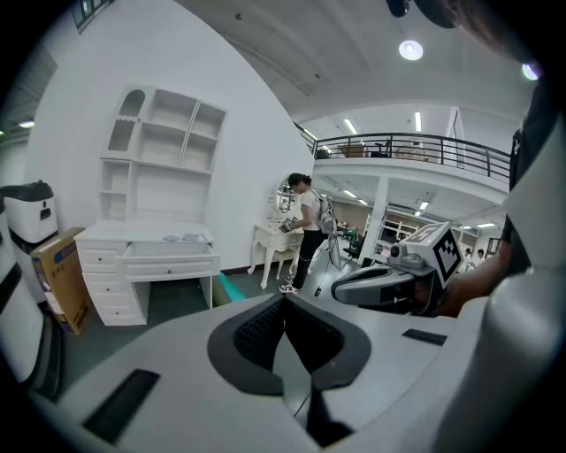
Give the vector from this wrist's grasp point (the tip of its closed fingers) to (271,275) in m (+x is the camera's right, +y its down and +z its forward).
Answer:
(-0.192, 0.703, 1.925)

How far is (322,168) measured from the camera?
14.400ft

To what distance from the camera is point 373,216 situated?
3069 millimetres

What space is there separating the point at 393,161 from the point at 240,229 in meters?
3.794

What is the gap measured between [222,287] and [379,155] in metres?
4.874

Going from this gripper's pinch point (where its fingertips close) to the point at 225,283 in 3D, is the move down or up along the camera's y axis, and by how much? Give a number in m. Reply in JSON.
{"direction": "down", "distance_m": 0.618}

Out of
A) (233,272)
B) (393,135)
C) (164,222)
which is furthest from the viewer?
(393,135)

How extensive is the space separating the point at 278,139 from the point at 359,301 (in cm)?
208.9

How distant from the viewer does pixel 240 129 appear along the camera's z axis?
52.95 inches

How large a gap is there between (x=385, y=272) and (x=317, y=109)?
4.601 metres

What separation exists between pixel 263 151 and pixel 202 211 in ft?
3.561

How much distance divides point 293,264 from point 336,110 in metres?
4.205

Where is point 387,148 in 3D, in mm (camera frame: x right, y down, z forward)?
(2998, -2275, 2909)

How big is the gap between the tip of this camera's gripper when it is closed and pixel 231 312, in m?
0.057

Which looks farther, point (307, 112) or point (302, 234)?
point (307, 112)

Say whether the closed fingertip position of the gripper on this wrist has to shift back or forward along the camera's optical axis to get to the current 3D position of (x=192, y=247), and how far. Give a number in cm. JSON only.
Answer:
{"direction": "forward", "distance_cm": 76.6}

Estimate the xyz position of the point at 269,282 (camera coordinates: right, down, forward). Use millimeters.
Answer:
(-194, 795, 1844)

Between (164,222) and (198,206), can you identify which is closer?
(164,222)

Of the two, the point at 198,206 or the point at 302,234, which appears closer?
the point at 198,206

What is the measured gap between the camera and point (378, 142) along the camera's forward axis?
3.125 meters

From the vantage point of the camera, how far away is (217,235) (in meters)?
1.531

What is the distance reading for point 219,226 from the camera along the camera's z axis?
152.8 centimetres

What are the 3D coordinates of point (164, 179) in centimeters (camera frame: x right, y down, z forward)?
(-114.7, -47.0, 100.3)

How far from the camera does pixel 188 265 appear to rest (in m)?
0.659

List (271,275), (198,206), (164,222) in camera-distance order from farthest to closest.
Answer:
(271,275), (198,206), (164,222)

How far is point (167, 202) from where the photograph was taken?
42.39 inches

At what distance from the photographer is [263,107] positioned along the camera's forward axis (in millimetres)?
1411
